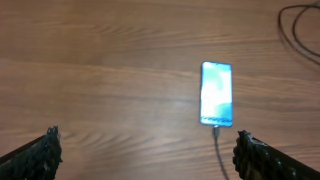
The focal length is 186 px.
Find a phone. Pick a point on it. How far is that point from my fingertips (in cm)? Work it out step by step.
Where the fingertips would meet: pixel (148, 143), depth ≈ 9.5 cm
Phone: pixel (216, 94), depth ≈ 45.1 cm
Ahead = object depth − fingertip depth = 45.1 − 9.5 = 35.6 cm
Right of the fingertips ≈ 16.3 cm
Down from the fingertips ≈ 0.9 cm
Straight-line distance = √(ahead² + right² + down²) = √(35.6² + 16.3² + 0.9²) = 39.2 cm
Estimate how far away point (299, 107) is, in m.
0.46
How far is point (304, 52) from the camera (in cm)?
51.2
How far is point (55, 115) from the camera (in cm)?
42.2
